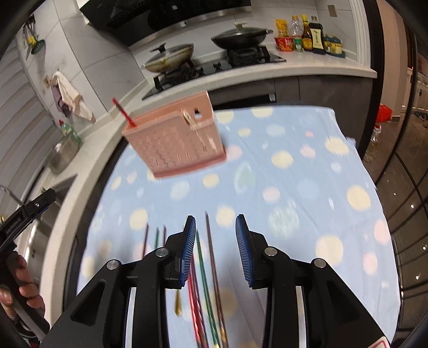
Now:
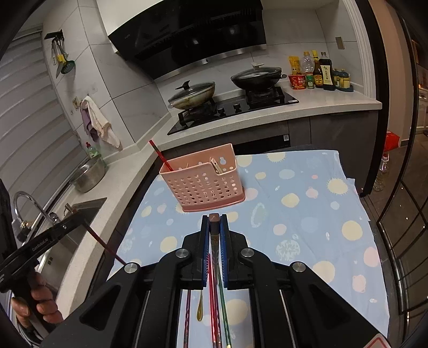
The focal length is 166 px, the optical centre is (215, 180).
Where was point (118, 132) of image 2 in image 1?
[90, 104]
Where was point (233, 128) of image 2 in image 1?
[213, 87]
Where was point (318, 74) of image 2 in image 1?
[307, 38]
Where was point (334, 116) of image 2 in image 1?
[326, 78]
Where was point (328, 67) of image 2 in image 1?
[318, 31]
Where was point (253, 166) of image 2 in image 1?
[236, 122]
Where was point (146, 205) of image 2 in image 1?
[116, 176]
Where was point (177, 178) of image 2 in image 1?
[142, 135]
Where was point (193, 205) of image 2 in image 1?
[165, 169]
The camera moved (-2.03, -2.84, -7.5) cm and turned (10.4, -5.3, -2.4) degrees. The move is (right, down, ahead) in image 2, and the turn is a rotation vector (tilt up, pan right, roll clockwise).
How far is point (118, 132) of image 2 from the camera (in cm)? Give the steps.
Match in image 1: (90, 104)
Lens distortion: too large to triangulate
Estimated depth ≈ 82.6 cm
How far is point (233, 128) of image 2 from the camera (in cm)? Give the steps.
Match in image 1: (213, 87)
Lens distortion: too large to triangulate
Estimated depth ≈ 75.3 cm
